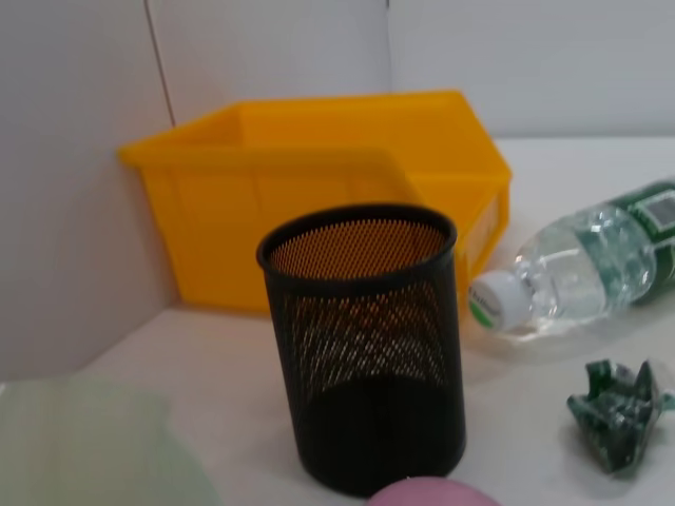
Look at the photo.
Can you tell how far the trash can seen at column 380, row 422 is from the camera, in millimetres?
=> about 262 millimeters
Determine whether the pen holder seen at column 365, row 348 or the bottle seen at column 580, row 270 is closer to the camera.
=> the pen holder
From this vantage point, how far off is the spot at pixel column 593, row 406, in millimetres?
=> about 270 millimeters
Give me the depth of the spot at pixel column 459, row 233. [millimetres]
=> about 361 millimeters
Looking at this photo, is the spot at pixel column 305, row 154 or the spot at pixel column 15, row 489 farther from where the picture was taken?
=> the spot at pixel column 305, row 154
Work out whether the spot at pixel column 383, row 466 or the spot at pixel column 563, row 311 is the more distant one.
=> the spot at pixel column 563, row 311
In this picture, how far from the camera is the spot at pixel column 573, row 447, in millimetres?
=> about 281 millimeters
